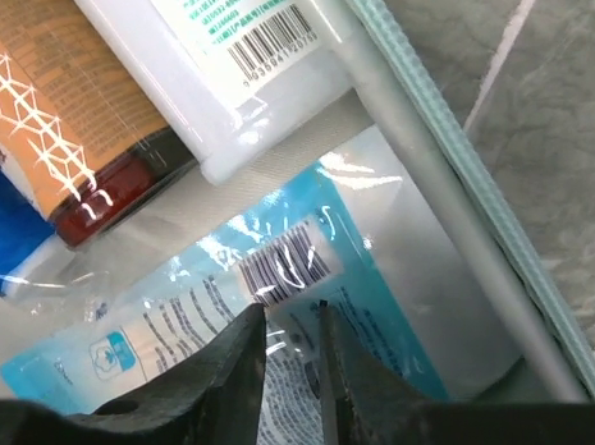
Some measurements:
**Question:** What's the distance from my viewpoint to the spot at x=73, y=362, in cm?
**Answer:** Looks like 18.7 centimetres.

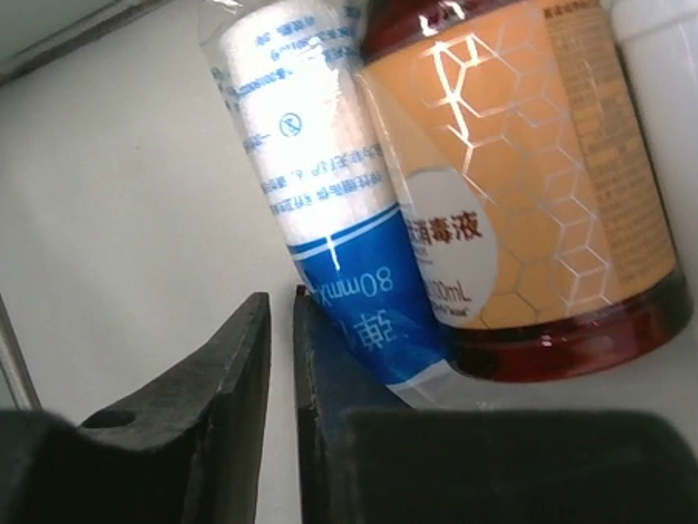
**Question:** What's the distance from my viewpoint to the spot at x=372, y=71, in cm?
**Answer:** Looks like 10.1 centimetres.

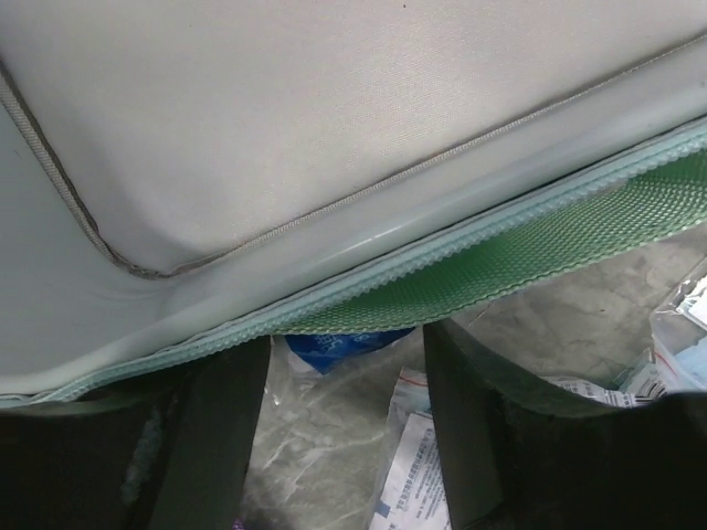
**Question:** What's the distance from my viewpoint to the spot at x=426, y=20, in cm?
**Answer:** Looks like 13.0 centimetres.

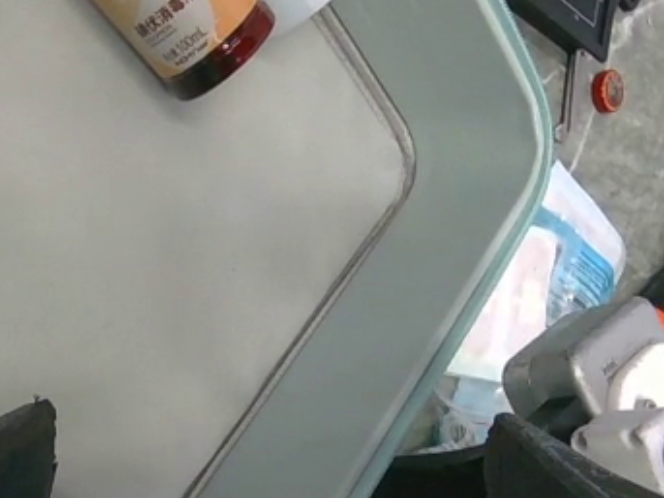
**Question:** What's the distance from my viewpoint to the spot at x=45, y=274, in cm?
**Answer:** Looks like 25.4 centimetres.

